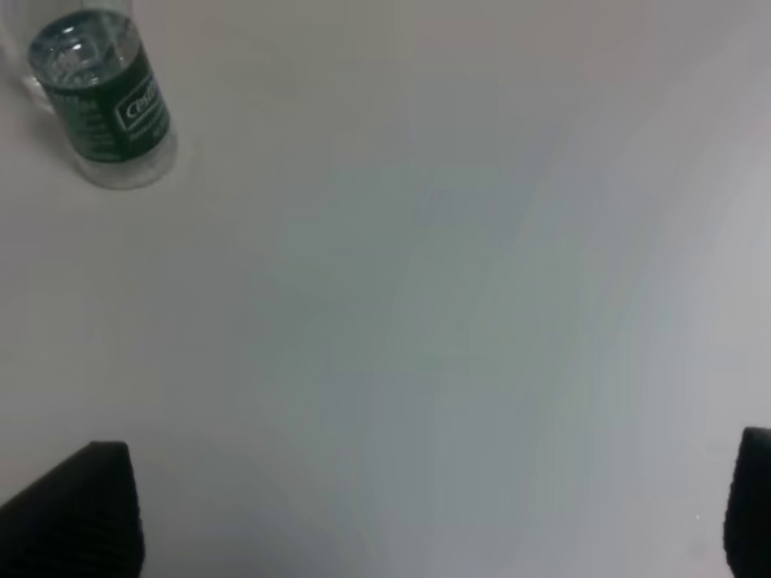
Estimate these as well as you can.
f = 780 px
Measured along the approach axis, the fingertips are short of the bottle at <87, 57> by 12.1 in.
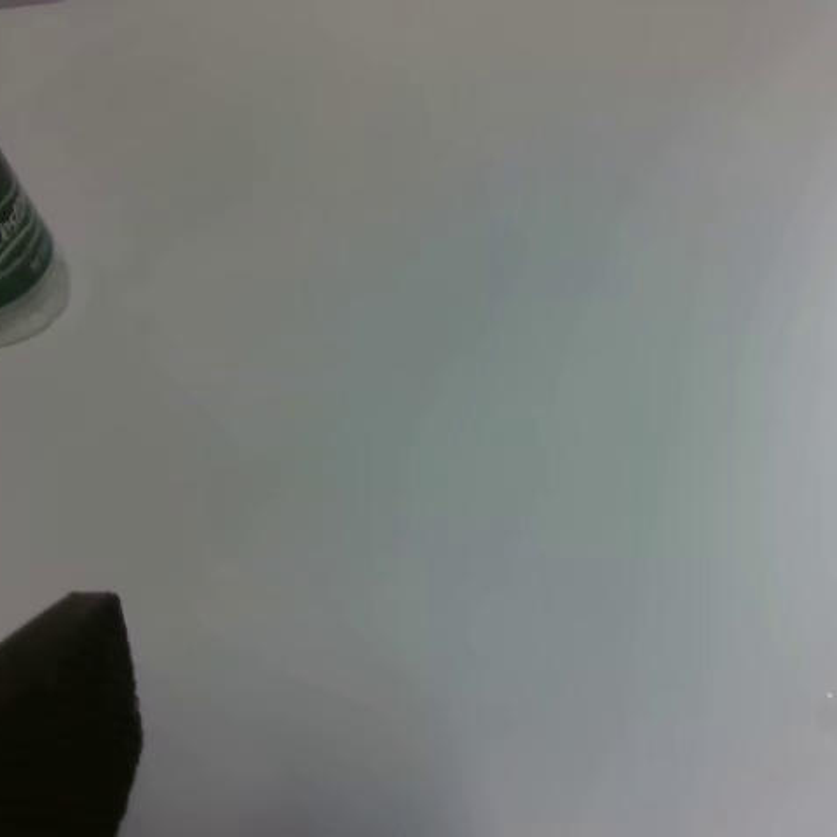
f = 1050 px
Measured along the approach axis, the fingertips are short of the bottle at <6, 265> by 12.0 in.
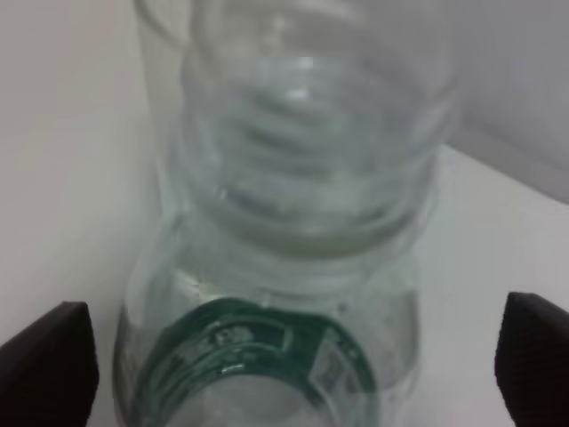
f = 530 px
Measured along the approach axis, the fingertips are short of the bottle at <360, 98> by 9.7 in.
